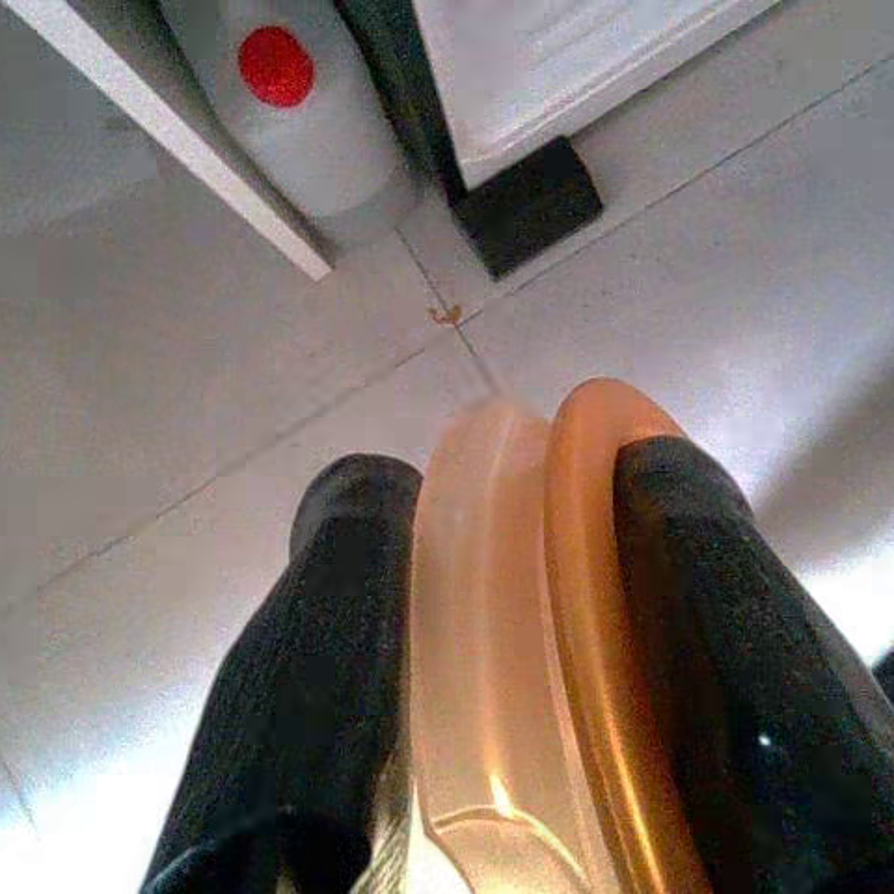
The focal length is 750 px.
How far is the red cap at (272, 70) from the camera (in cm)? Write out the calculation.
Actual size ≈ 4.0 cm
Edges: (250, 90), (302, 45)
Size in pixels = √((302 − 250)² + (90 − 45)²) = 69 px
Depth = focal length × actual size / size in pixels = 750 × 4.0 / 69 = 43.5 cm
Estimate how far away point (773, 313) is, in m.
0.638
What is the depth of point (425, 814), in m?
0.069
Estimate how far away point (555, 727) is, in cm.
6.8
